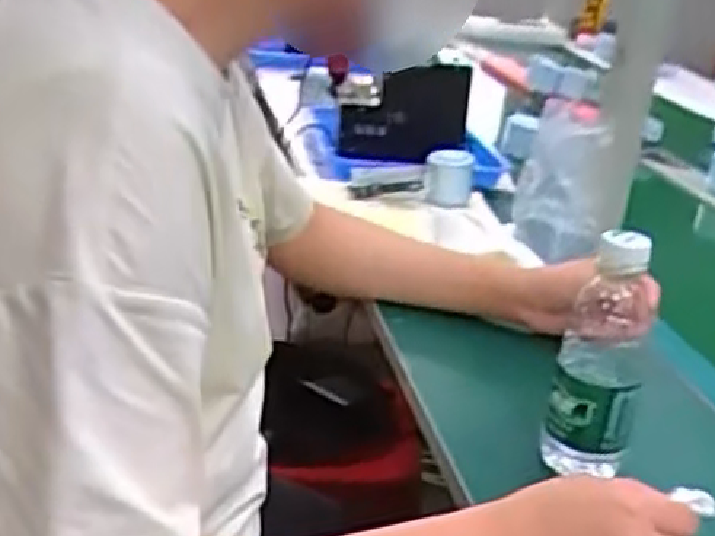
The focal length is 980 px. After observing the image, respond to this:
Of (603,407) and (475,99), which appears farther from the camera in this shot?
(475,99)

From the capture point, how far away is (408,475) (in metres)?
1.220

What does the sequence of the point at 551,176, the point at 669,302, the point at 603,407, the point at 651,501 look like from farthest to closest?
the point at 669,302, the point at 551,176, the point at 603,407, the point at 651,501

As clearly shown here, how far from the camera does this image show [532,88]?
248.6 centimetres

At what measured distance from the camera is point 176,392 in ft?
1.752

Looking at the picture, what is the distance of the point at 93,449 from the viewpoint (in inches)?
19.81

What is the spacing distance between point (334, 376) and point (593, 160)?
43.5 centimetres

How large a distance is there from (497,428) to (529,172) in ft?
0.962

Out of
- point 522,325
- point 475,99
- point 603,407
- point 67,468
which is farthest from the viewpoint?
point 475,99

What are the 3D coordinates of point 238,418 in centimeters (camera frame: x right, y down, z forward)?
(-8.3, 10.5, 68.6)

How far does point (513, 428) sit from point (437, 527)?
0.449 meters

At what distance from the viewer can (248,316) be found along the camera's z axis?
1.916 ft

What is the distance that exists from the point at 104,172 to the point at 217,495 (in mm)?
301

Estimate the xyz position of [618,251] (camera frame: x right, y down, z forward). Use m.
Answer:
(0.180, -0.012, 0.680)

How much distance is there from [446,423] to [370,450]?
0.807ft

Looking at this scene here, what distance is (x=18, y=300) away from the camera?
1.590 ft

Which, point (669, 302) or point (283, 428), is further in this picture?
point (669, 302)

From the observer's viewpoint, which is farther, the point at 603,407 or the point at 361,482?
the point at 361,482

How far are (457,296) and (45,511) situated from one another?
0.663m

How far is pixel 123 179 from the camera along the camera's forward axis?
0.503 meters

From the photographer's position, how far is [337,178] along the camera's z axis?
1.385 metres

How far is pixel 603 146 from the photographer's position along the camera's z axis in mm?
1121

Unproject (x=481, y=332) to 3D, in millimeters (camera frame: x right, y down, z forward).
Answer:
(123, 65, 980)
